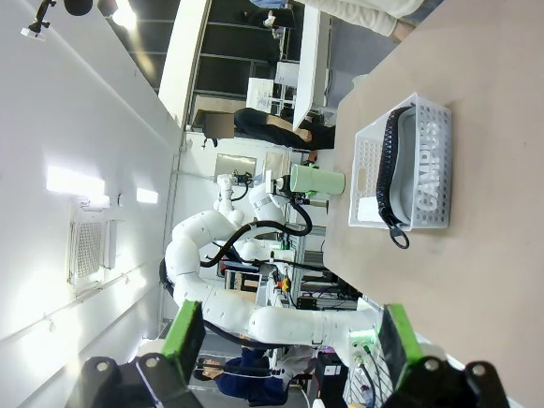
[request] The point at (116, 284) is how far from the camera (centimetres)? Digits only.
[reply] 433.1
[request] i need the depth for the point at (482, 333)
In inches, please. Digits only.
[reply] 16.5
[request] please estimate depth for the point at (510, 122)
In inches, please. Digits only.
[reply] 14.7
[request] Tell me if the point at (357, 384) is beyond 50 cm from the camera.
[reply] Yes.
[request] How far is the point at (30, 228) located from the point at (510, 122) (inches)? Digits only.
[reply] 139.8
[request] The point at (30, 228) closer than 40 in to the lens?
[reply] No.
